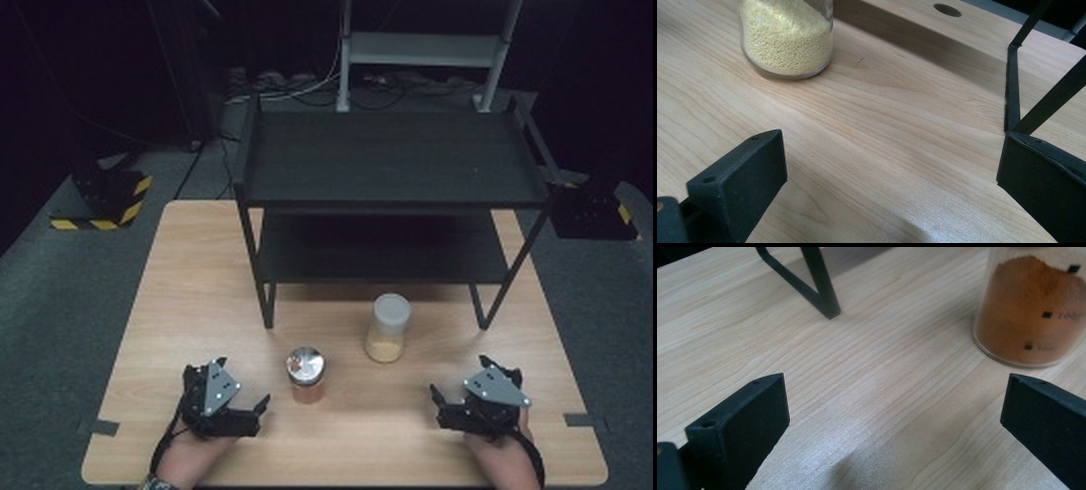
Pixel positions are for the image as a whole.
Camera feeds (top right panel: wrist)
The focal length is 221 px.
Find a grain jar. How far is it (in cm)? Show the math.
Position in the image: (787, 37)
Endpoints: (741, 39), (831, 39)
Size in the image = 831 - 741 = 90 px
True size ≈ 3.9 cm
Depth = focal length × true size / size in the image = 221 × 3.9 / 90 = 9.6 cm
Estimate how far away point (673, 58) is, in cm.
10.1
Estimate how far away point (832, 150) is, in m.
0.086
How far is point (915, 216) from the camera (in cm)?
7.6
